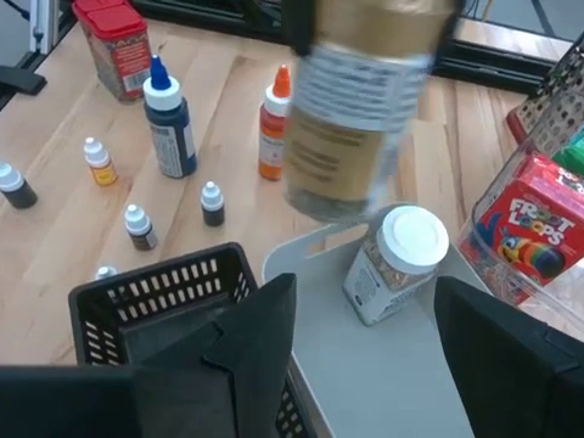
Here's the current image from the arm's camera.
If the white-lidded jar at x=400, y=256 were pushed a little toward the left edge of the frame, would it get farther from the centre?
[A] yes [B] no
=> [B] no
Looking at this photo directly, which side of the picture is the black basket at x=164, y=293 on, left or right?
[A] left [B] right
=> [A] left
